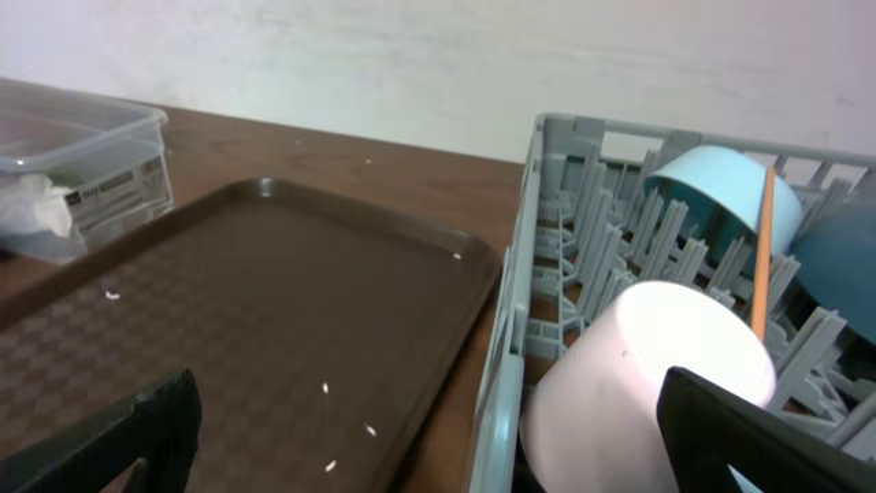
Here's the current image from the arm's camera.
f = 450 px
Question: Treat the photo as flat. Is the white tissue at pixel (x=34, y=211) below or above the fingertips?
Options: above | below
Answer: above

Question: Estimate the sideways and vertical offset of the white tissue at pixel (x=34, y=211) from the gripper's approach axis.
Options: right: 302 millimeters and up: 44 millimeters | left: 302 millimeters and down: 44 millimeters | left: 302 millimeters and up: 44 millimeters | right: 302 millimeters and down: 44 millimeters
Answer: left: 302 millimeters and down: 44 millimeters

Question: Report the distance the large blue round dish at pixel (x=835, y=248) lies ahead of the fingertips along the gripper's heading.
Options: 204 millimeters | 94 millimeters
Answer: 204 millimeters

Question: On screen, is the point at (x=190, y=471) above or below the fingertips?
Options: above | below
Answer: below

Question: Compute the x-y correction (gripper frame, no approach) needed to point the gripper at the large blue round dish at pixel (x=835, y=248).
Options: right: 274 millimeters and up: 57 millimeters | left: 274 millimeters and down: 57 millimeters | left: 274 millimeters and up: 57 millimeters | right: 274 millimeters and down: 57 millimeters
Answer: right: 274 millimeters and down: 57 millimeters

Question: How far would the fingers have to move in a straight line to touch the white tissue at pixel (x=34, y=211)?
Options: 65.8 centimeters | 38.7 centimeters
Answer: 38.7 centimeters

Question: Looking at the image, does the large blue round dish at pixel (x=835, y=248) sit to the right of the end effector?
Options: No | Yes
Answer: Yes

